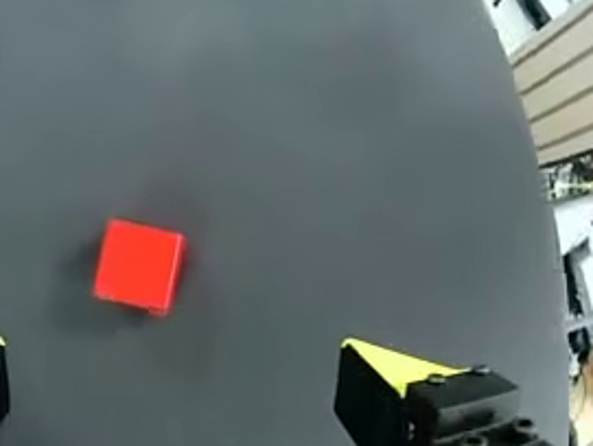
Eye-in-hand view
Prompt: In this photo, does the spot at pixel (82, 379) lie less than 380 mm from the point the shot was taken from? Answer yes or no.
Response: Yes

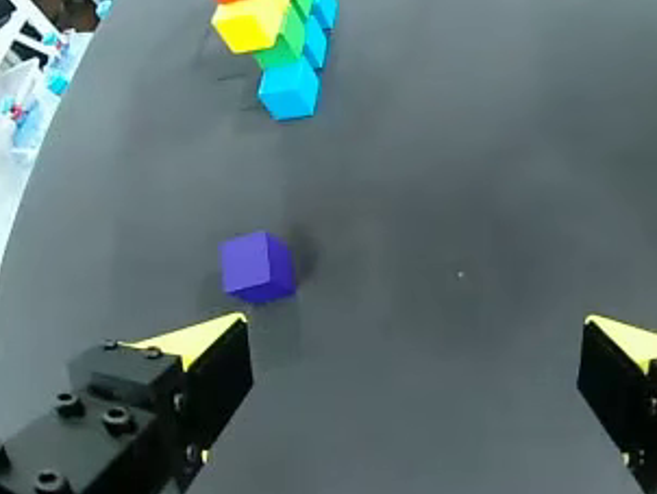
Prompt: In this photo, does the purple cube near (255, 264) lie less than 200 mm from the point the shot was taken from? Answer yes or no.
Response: No

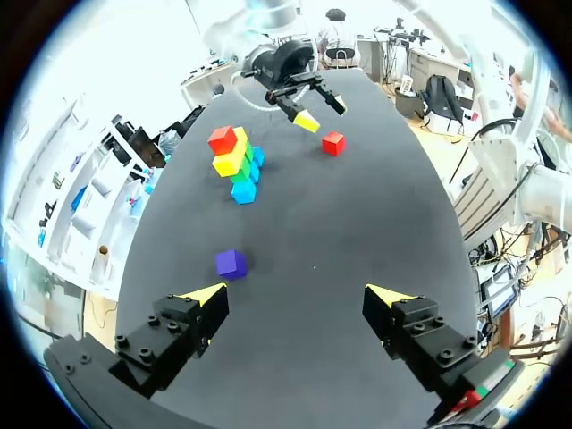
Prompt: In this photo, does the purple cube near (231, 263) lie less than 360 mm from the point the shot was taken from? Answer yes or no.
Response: Yes

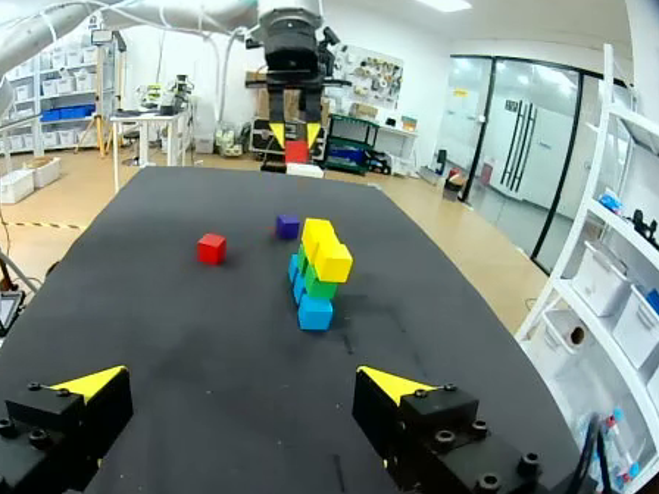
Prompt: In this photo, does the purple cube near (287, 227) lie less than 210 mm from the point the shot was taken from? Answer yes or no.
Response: No

